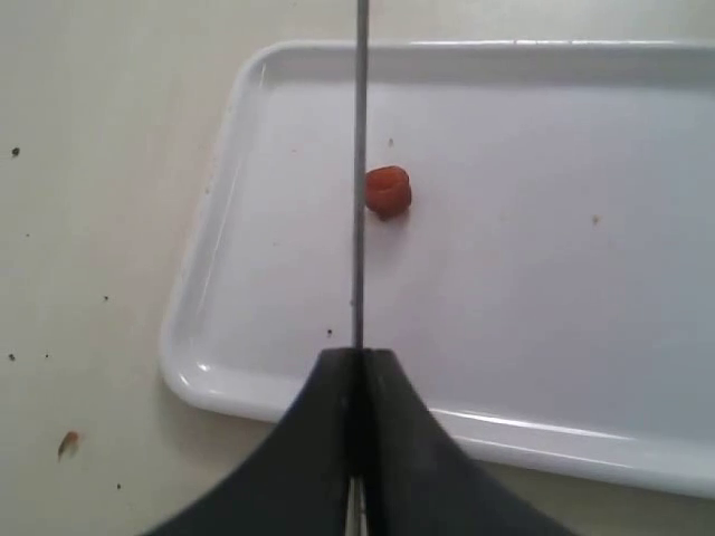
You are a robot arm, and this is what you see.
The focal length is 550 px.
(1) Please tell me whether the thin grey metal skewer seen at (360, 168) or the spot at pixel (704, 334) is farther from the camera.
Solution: The thin grey metal skewer seen at (360, 168).
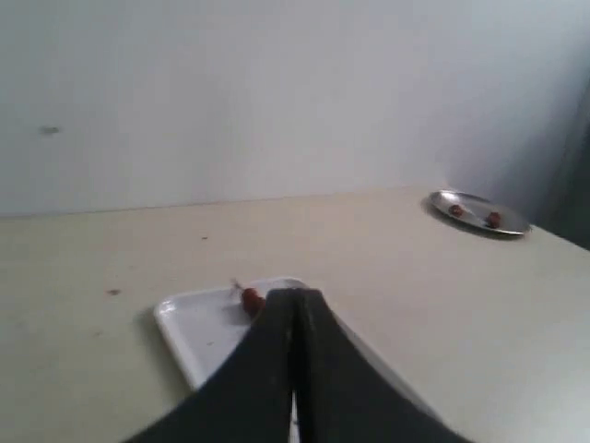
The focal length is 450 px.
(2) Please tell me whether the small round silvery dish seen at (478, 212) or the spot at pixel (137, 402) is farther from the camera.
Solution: The small round silvery dish seen at (478, 212).
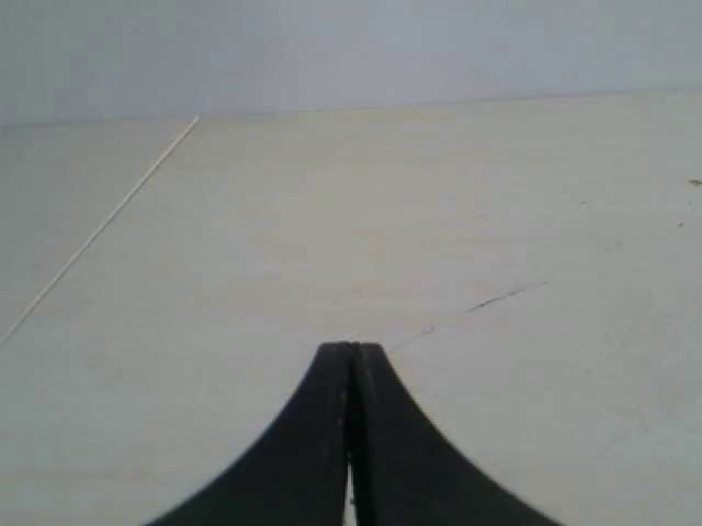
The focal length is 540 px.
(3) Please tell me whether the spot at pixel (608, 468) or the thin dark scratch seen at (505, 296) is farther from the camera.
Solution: The thin dark scratch seen at (505, 296).
